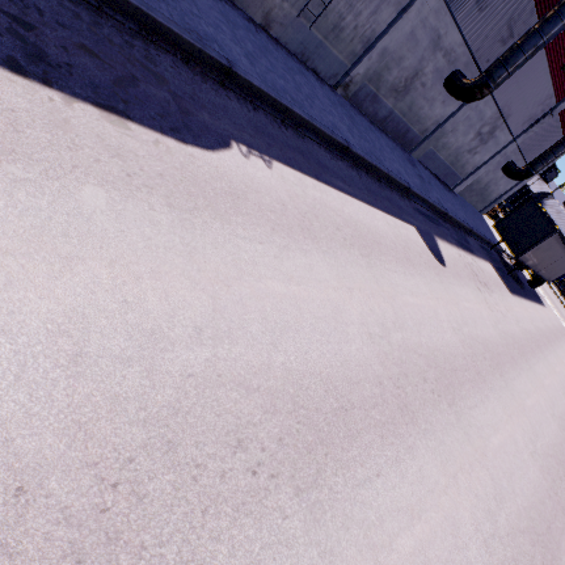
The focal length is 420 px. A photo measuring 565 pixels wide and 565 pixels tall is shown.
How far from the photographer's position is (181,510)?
322cm

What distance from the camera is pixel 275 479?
3.99 metres

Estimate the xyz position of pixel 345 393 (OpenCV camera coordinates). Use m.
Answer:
(0.90, 1.58, 5.68)

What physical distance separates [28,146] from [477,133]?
26.3m

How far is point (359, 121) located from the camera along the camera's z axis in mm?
17834

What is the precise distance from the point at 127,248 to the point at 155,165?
1749 mm

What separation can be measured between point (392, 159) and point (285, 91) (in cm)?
798

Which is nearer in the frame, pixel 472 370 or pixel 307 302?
pixel 307 302

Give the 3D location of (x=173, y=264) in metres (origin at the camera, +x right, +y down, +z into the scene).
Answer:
(-1.19, -0.18, 4.96)

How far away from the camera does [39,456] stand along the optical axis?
9.44ft

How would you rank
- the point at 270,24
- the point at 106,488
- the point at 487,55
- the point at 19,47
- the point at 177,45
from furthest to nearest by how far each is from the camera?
1. the point at 487,55
2. the point at 270,24
3. the point at 177,45
4. the point at 19,47
5. the point at 106,488

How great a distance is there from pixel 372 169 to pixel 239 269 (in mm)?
10861

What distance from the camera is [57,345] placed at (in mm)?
3458

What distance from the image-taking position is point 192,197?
239 inches

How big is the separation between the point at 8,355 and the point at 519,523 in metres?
8.34

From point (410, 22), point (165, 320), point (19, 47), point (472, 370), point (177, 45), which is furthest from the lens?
point (410, 22)

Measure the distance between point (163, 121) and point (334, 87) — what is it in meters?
12.8

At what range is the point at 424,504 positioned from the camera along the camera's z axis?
5.34 m

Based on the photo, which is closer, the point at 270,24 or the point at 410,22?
the point at 270,24

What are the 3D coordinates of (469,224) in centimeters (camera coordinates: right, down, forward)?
(1183, -354, 2556)

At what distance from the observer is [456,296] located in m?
13.5

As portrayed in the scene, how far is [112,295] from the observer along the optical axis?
162 inches

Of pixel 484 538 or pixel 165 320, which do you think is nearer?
pixel 165 320
